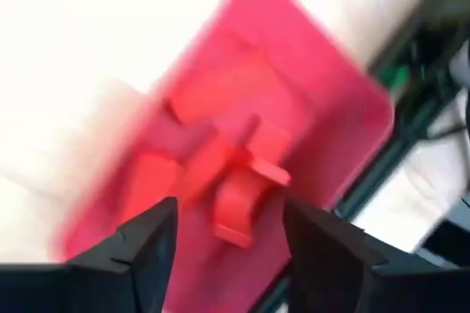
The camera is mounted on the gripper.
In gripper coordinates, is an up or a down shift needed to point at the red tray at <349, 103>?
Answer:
up
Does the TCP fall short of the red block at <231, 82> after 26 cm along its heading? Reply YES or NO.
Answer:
NO
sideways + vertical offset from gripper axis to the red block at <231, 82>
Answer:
right by 0.9 cm; up by 3.6 cm
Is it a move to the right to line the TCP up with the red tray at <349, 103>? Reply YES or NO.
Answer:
YES
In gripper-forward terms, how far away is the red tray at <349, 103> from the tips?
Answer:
8.9 cm
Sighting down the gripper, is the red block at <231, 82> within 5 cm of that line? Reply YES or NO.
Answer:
YES
